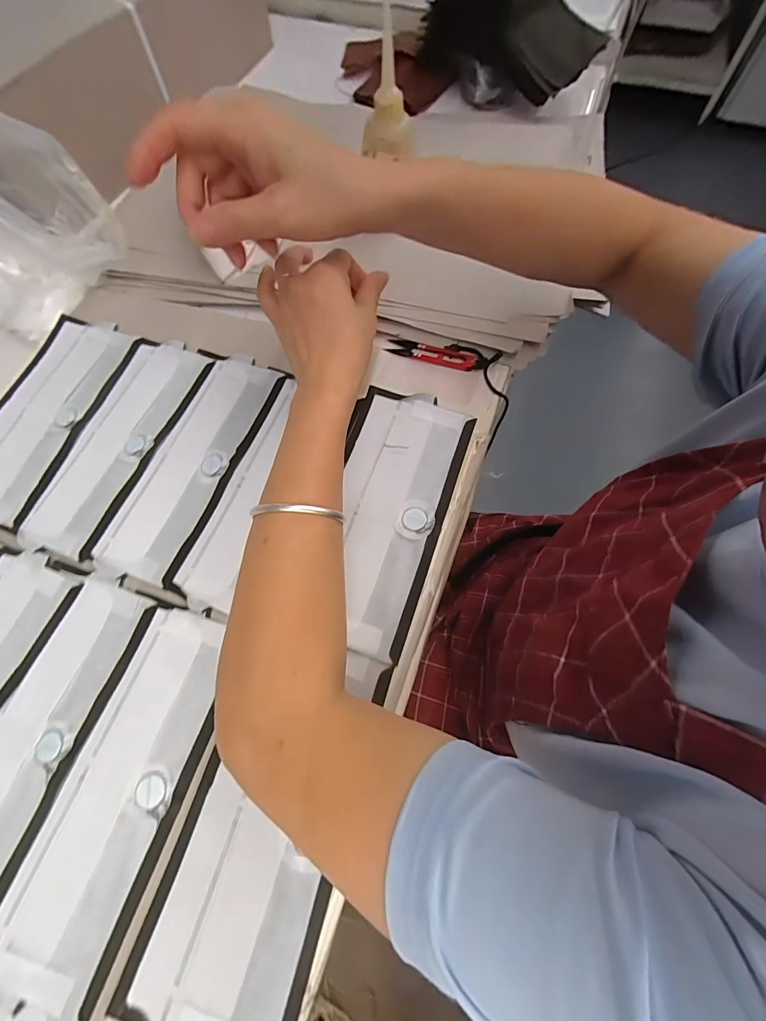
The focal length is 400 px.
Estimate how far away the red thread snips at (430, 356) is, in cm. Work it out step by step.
Opposite edges: (385, 347), (487, 363)
Physical size ≈ 11.7 cm
Size in pixels = √((487 − 385)² + (363 − 347)²) = 103 px
Distance = focal length × physical size ÷ size in pixels = 400 × 11.7 ÷ 103 = 45.4 cm
